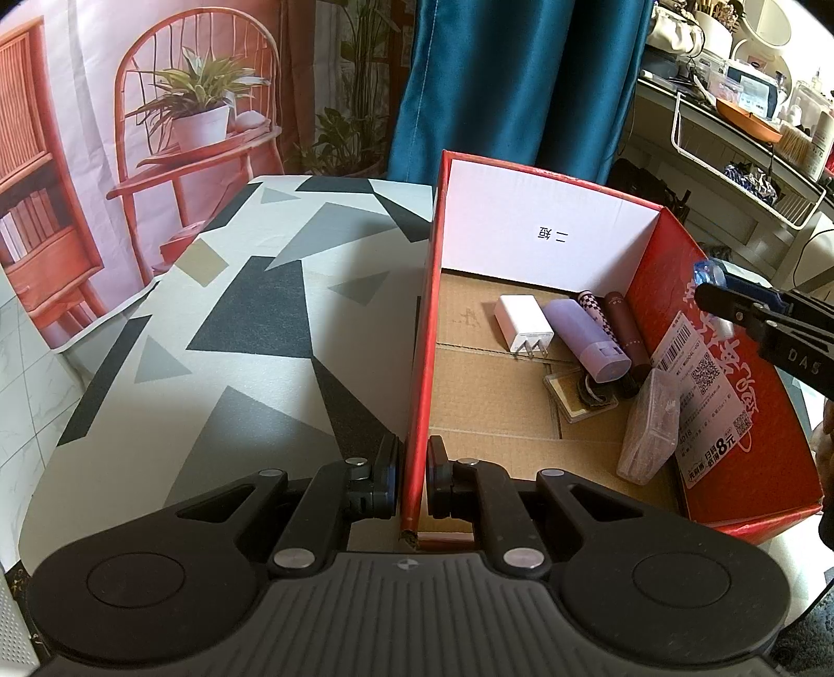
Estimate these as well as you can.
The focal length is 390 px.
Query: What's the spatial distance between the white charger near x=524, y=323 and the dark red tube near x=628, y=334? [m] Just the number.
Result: 0.096
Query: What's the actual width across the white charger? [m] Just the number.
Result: 0.037
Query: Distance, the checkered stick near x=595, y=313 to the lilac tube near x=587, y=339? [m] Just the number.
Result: 0.047
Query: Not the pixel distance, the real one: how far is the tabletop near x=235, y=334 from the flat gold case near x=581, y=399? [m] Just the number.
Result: 0.277
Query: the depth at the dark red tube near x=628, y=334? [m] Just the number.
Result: 0.296
